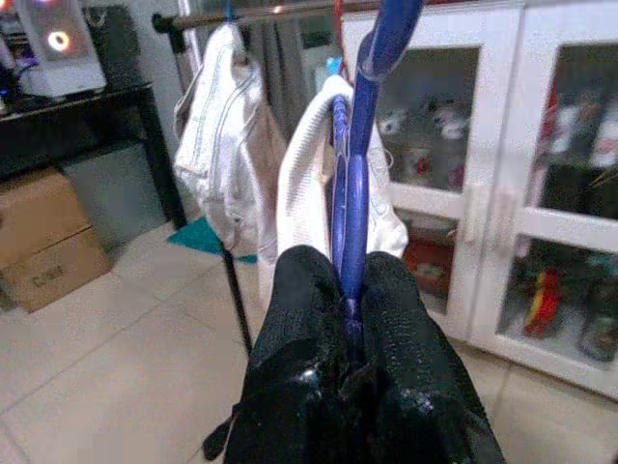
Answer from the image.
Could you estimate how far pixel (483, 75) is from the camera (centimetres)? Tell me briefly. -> Pixel (483, 75) is at a depth of 69.3 centimetres.
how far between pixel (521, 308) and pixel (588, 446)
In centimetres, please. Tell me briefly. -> distance from pixel (521, 308) to pixel (588, 446) is roughly 28.7 centimetres
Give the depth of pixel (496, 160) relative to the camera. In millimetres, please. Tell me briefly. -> Along the camera's viewing axis, pixel (496, 160) is 740 millimetres out.
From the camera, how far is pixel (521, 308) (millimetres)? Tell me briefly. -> The distance between the lens and pixel (521, 308) is 919 millimetres.
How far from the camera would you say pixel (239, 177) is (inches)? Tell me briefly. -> Pixel (239, 177) appears at a camera distance of 18.3 inches.
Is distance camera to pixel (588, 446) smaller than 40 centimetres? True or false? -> false
